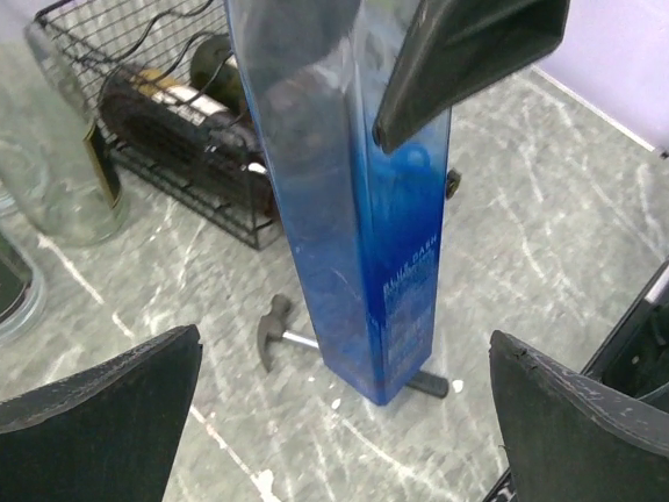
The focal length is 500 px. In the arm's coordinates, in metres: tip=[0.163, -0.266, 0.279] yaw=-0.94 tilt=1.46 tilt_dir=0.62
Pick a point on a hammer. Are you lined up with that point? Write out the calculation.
Hammer: pixel (436, 384)
Spot straight below the gripper: (297, 495)
Gap right in the picture ≈ 0.107 m
Gap up in the picture ≈ 0.089 m
Picture right, in the arm's axes = (cos(yaw), sin(yaw)) = (cos(-0.94), sin(-0.94)) = (0.590, -0.808)
Picture up, in the arm's axes = (-sin(yaw), cos(yaw)) = (0.808, 0.590)
Move = gap right × picture right + gap up × picture up = 0.107 × (0.590, -0.808) + 0.089 × (0.808, 0.590) = (0.135, -0.034) m
Target = tip + move = (0.163, -0.266) + (0.135, -0.034) = (0.298, -0.300) m
Length of the move = √(0.135² + (-0.034)²) = 0.139 m
Lined up (within 0.02 m)? 0.139 ≥ 0.02, so no
